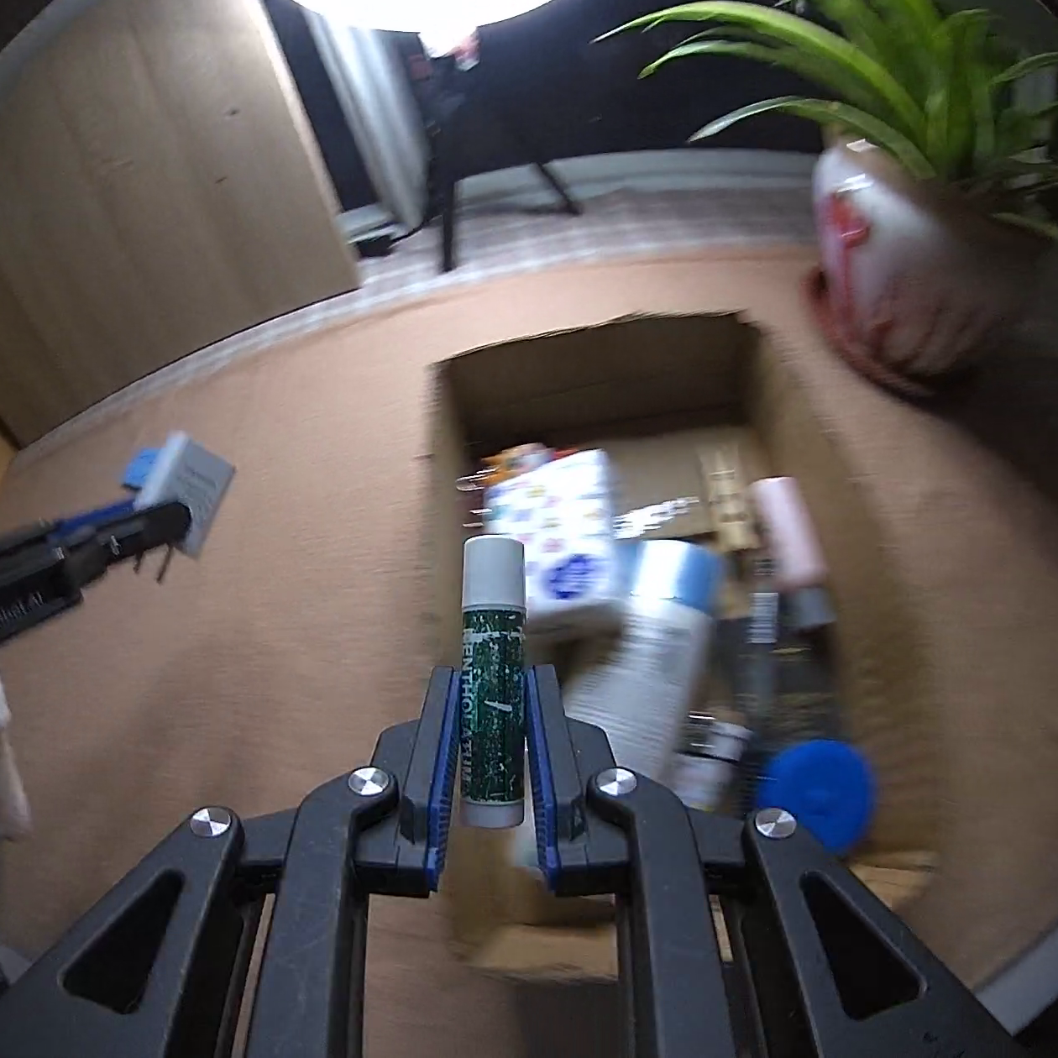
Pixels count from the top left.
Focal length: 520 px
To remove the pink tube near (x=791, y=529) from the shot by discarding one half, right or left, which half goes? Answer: right
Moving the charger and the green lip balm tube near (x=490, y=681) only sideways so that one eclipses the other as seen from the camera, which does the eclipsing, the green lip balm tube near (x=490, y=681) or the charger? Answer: the green lip balm tube
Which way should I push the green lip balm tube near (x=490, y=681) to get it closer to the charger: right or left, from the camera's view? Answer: left
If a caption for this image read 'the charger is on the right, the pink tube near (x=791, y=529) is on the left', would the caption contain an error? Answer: yes
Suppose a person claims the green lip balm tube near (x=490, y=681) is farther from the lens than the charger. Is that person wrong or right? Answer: wrong
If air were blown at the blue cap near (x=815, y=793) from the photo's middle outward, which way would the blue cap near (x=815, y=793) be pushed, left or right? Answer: right
